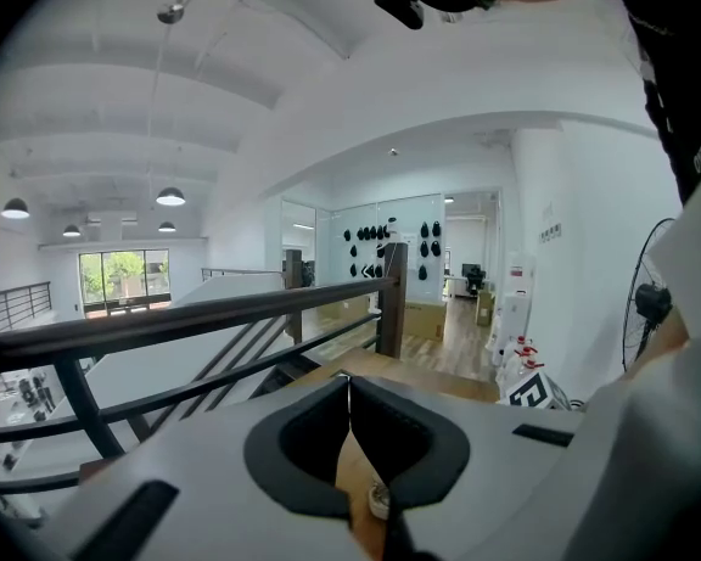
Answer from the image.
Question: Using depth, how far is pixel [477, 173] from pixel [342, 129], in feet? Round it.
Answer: 8 feet

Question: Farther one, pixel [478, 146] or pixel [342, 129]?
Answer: pixel [478, 146]

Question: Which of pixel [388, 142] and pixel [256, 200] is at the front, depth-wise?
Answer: pixel [388, 142]

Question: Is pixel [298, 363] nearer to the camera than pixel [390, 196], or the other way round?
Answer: pixel [298, 363]

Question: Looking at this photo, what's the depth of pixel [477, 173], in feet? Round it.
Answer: 8 feet

